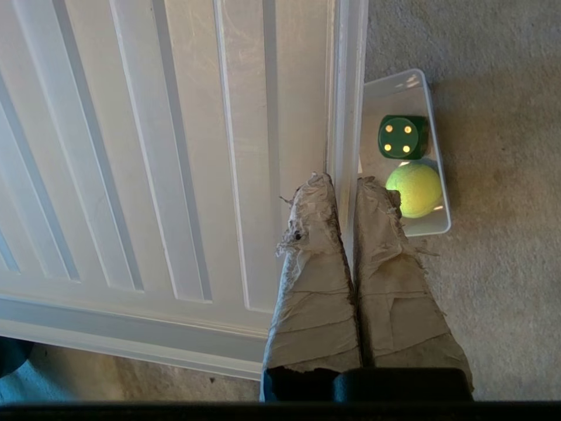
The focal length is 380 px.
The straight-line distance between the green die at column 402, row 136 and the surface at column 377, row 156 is 2.9 in.
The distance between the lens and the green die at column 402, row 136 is 16.9 in.
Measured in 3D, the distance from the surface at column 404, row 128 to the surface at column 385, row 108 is 2.7 in.
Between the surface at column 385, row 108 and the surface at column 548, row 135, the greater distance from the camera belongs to the surface at column 385, row 108.
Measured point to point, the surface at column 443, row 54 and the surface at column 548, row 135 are 6.0 in apart.
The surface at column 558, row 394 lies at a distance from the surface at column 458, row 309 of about 6.0 in.
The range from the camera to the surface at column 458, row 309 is 18.9 in.
